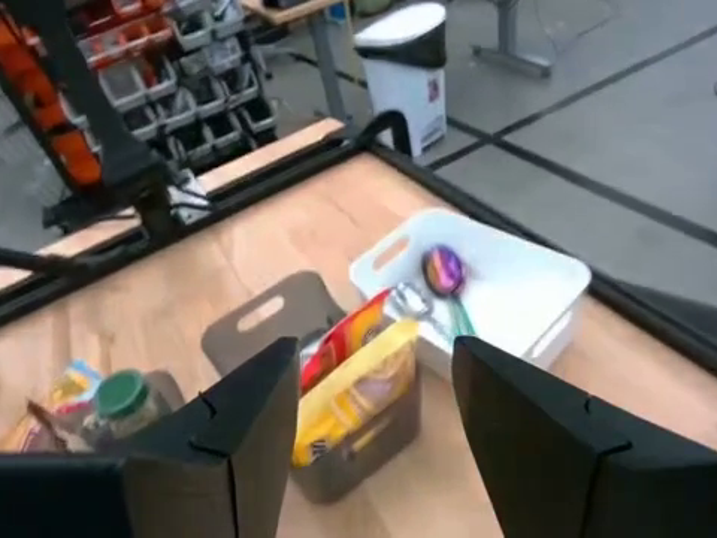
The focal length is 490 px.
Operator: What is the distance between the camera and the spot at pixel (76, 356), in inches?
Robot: 23.6 inches
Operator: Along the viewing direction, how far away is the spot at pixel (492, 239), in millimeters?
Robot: 511 millimeters
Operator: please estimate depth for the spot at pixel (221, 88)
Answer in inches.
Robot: 87.1 inches
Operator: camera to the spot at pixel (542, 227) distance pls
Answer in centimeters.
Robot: 190.3 centimeters
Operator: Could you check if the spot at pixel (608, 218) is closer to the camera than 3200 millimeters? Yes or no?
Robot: yes
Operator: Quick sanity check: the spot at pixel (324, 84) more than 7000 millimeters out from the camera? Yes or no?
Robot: no
